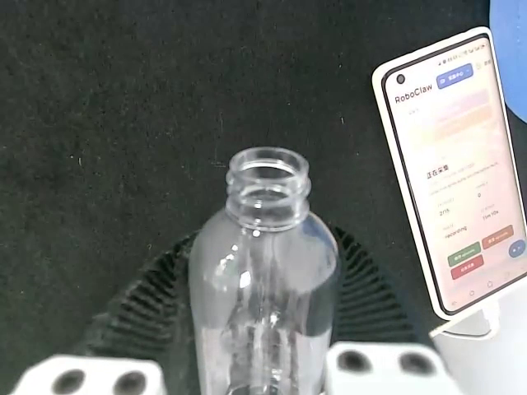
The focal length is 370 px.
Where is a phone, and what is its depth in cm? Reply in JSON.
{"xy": [438, 94], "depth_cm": 19.5}
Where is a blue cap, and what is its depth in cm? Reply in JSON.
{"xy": [507, 12], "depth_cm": 19.0}
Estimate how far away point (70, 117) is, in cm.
16.9
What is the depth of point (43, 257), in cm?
17.9
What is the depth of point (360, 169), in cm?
20.0
